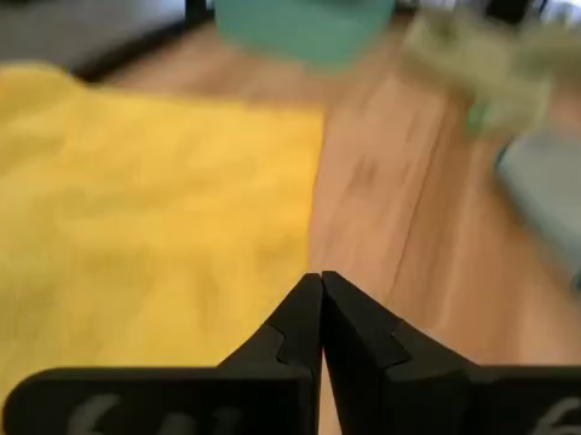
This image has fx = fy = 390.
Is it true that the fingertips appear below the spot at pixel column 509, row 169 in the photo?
Yep.
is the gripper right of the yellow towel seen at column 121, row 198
yep
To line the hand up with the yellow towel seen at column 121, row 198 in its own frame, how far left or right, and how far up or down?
Move the gripper 120 millimeters left and 21 millimeters down.
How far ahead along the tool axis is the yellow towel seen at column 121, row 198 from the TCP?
160 millimeters from the fingertips.
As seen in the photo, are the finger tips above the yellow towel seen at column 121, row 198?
Nope.
